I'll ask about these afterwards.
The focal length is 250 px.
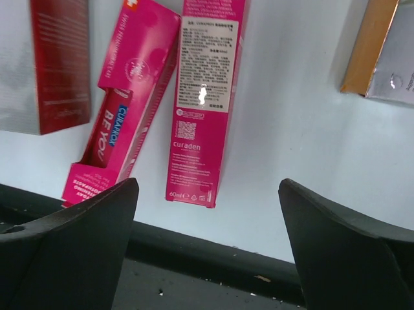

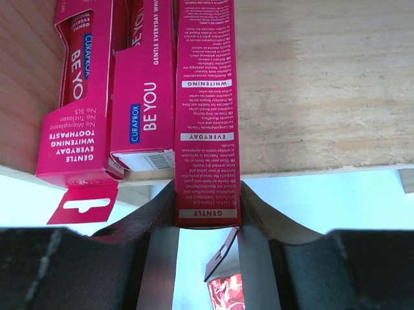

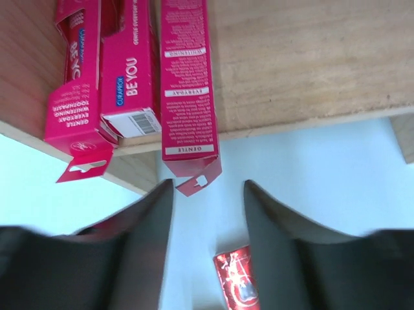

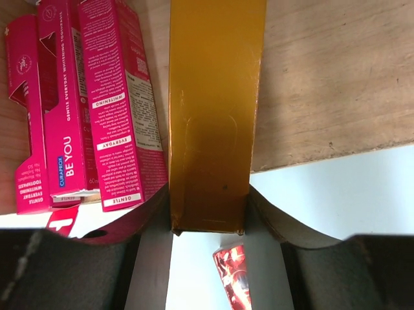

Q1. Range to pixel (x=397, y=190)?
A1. 326 millimetres

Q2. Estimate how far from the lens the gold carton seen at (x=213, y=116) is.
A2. 108 millimetres

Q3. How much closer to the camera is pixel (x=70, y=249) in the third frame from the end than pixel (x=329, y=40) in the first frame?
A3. 137 millimetres

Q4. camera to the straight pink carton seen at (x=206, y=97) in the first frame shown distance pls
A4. 163 millimetres

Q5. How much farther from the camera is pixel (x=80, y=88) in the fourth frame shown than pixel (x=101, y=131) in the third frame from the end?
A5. 50 millimetres

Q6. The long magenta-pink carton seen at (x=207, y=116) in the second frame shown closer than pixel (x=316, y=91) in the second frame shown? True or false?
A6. true

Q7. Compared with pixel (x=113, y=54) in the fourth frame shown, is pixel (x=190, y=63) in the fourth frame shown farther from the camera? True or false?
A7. false

